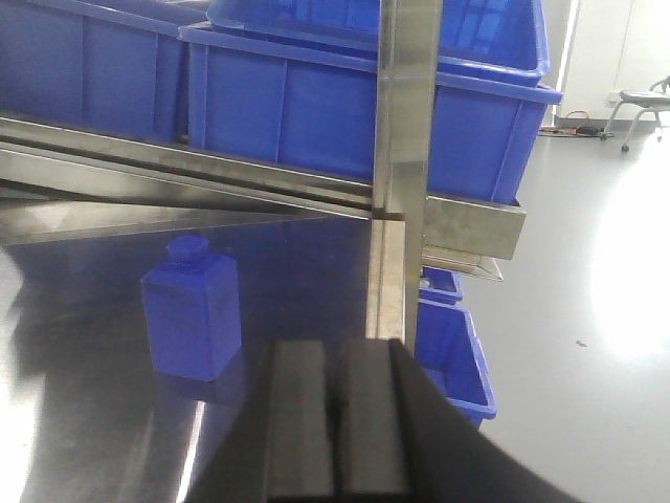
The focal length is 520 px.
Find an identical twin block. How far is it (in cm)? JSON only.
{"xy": [191, 315], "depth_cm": 32.0}
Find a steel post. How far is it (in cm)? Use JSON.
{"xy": [398, 157], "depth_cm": 58.9}
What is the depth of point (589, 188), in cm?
322.4
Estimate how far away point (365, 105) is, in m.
0.638
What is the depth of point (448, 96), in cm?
62.3
